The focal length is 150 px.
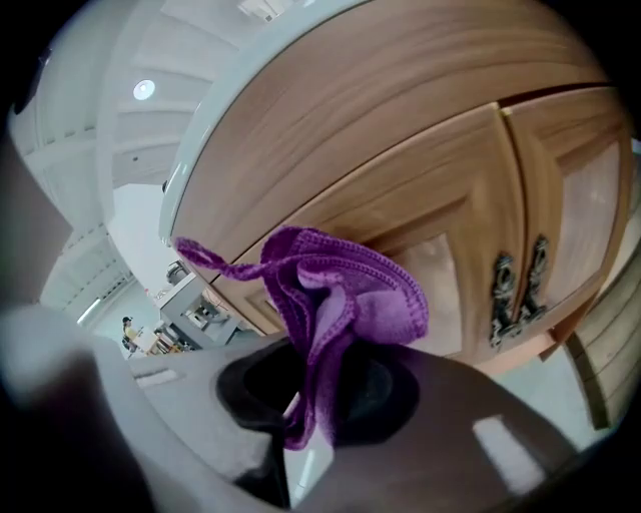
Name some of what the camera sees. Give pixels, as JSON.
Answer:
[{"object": "purple cloth", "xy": [343, 300]}, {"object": "sink cabinet", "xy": [401, 151]}, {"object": "paired metal door handles", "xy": [503, 291]}]

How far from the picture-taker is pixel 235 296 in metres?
0.172
